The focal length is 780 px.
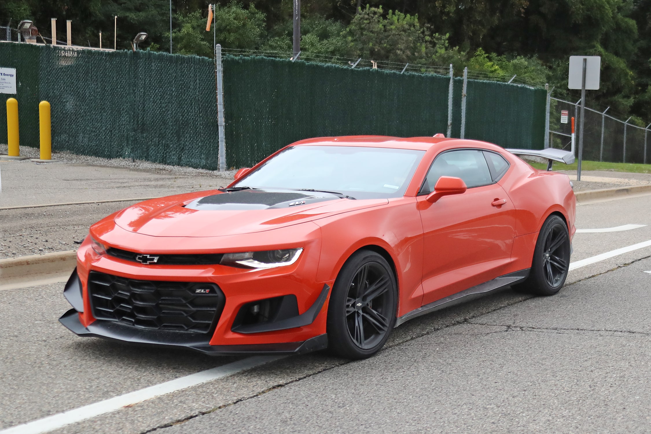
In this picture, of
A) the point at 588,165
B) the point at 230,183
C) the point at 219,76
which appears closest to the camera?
the point at 230,183

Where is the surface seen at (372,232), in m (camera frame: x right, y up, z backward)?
(0.28, -0.09, -4.69)

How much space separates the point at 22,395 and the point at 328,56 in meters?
28.1

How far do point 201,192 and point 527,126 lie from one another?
21.4 m

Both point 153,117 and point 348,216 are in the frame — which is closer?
point 348,216

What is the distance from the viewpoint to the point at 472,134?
22.7 metres

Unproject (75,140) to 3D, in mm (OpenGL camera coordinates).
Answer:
(-5698, 1747, -17922)

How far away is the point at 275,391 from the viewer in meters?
4.14

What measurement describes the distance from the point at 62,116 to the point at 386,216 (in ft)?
48.9

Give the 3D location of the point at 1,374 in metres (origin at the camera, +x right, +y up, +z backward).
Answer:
(-1.79, -0.87, -4.34)

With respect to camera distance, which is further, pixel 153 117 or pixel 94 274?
pixel 153 117

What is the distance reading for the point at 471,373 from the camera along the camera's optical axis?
451 centimetres

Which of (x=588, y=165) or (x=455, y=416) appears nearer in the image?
(x=455, y=416)

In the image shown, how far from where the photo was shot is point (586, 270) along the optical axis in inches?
310

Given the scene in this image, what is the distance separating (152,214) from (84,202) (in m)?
6.14

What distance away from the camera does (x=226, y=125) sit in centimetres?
1563

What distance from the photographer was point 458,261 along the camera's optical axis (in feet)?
18.1

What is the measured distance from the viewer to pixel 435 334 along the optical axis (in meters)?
5.36

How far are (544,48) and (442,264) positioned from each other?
48.4 metres

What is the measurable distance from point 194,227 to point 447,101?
58.6 ft

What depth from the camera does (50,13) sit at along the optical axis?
40062 mm

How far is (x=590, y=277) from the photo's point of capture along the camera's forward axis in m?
7.48

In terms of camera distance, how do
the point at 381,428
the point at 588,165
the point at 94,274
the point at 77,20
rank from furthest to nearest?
the point at 77,20, the point at 588,165, the point at 94,274, the point at 381,428
